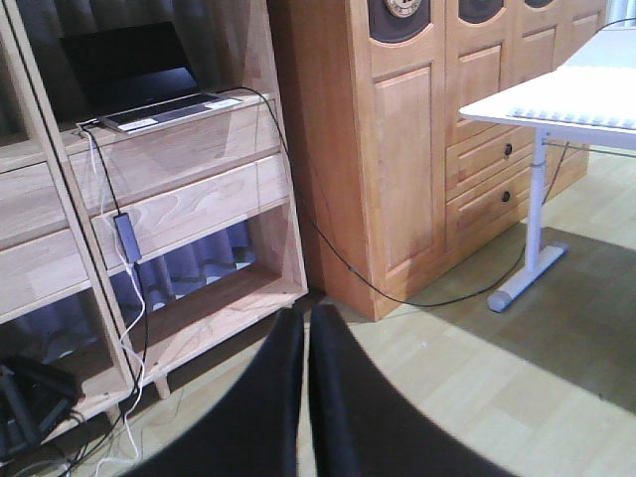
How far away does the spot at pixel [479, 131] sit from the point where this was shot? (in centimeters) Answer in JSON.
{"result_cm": 175.3}
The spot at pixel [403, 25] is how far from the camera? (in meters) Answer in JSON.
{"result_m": 1.352}
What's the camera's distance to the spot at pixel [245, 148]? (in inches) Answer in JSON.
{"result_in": 52.8}
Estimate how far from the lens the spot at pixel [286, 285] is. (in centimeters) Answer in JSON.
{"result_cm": 167.2}
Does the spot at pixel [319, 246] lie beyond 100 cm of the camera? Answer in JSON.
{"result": true}
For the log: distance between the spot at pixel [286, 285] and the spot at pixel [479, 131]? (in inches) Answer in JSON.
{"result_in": 34.2}
